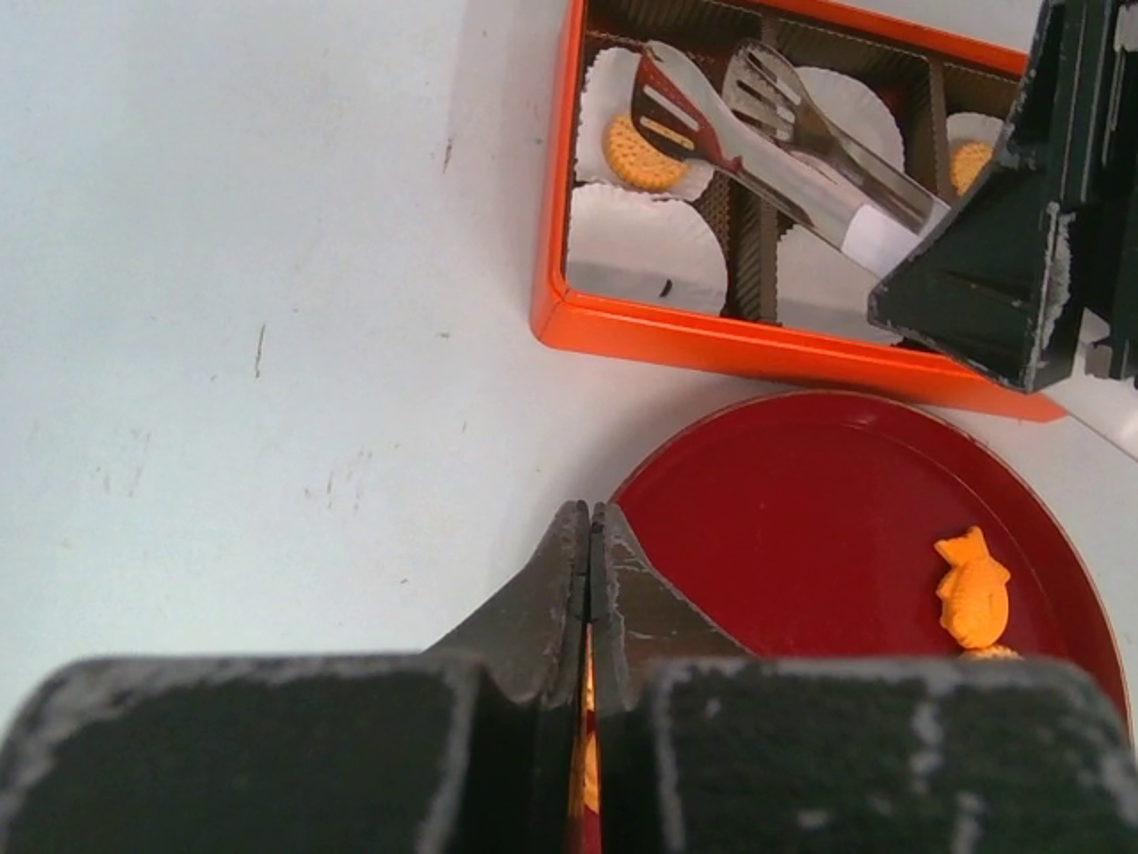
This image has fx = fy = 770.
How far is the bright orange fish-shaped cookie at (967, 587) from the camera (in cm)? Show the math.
True size ~ 3.4 cm
Endpoints: (937, 589), (1005, 586)
Size in the image = sqrt((1005 - 937)**2 + (589 - 586)**2) = 68 px
Distance = focal length * true size / size in the image = 770 * 3.4 / 68 = 38.5 cm
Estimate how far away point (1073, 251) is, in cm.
19.7
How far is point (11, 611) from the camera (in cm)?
30.1
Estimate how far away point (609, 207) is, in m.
0.40
